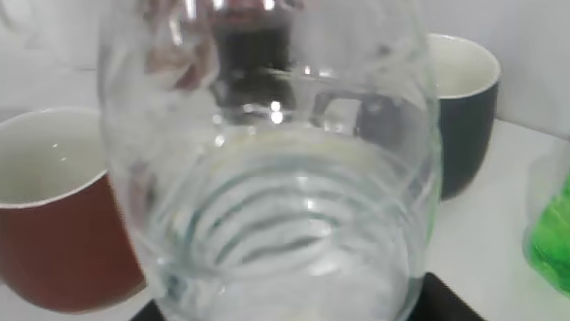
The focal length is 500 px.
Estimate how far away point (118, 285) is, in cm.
24.8
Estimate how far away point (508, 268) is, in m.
0.263
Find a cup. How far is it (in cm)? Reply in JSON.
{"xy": [53, 237], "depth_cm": 21.1}
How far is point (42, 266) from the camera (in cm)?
22.1
